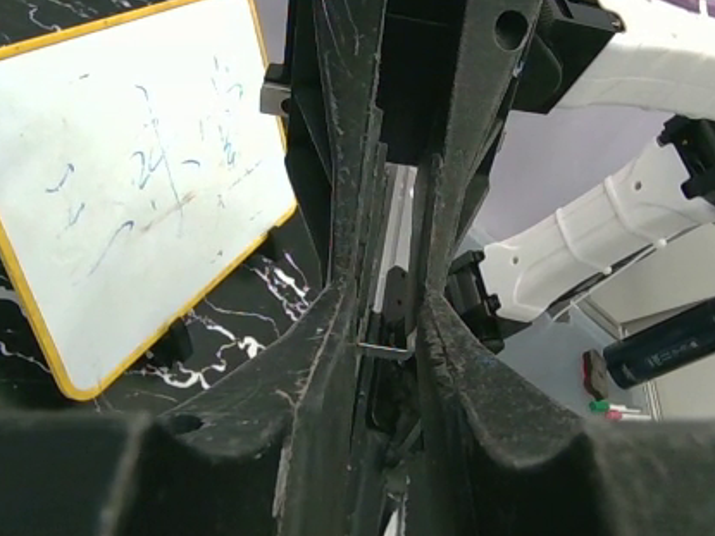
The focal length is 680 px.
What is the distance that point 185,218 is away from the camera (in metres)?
0.504

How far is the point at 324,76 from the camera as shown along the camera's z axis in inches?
6.21

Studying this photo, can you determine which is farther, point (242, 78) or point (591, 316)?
point (591, 316)

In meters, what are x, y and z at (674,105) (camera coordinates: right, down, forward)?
(0.174, -0.089, 0.356)

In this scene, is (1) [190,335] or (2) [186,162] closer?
(2) [186,162]

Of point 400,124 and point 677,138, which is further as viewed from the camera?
point 677,138

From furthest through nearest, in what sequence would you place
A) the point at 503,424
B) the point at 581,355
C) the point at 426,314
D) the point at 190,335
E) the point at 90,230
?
the point at 581,355 → the point at 190,335 → the point at 90,230 → the point at 426,314 → the point at 503,424

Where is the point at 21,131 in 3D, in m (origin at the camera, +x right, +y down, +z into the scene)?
(-0.184, -0.075, 0.374)

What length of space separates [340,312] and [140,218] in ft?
1.218

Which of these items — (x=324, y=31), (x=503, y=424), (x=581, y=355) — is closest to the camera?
(x=503, y=424)

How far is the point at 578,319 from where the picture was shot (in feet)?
3.328

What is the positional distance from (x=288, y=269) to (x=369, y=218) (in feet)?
1.604

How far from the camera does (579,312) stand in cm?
102.5

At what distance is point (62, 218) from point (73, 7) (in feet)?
1.006

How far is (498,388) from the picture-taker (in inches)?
3.50

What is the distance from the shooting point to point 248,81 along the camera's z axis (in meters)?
0.565

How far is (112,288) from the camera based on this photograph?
44.4 cm

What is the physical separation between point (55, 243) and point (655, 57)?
0.345 metres

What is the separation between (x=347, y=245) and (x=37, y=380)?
1.168 ft

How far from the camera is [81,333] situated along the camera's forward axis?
1.393 ft

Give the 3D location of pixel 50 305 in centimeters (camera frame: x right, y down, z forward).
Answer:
(-17.7, 2.1, 40.2)

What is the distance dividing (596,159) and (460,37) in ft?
2.421

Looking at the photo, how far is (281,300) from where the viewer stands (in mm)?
618
